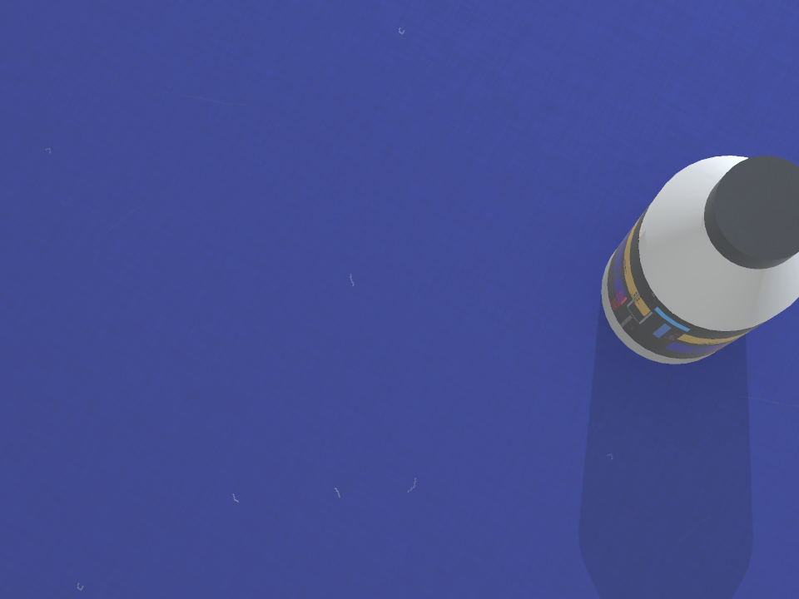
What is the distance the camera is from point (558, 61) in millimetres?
539

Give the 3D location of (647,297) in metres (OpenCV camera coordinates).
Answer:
(0.080, -0.001, 0.452)

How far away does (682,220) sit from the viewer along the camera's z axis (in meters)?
0.417

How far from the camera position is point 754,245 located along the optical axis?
1.280 ft

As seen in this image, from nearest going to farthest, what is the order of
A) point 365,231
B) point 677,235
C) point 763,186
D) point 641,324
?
1. point 763,186
2. point 677,235
3. point 641,324
4. point 365,231

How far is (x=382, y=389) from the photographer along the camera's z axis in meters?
0.516

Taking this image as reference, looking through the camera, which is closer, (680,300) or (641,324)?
(680,300)

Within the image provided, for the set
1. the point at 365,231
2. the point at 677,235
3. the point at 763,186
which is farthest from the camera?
the point at 365,231

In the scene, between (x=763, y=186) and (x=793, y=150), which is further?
(x=793, y=150)

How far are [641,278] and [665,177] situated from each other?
95mm

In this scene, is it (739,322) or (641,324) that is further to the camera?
(641,324)

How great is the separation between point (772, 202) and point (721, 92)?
15.5 cm

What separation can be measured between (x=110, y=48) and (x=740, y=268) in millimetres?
263

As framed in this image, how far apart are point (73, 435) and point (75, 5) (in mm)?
166

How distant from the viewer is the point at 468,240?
52.7cm

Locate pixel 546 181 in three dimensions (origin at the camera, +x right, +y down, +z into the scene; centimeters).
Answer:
(5.6, -4.4, 53.1)

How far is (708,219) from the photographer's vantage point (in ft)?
1.310

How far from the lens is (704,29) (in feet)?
1.778

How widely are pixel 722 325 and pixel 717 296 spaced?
1.6cm

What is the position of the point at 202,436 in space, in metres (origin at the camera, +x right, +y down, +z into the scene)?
(-0.072, 0.050, 0.513)

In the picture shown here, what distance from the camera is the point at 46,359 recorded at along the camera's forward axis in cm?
51.7

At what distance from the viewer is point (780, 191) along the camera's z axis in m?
0.393

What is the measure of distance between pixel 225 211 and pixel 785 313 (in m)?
0.213
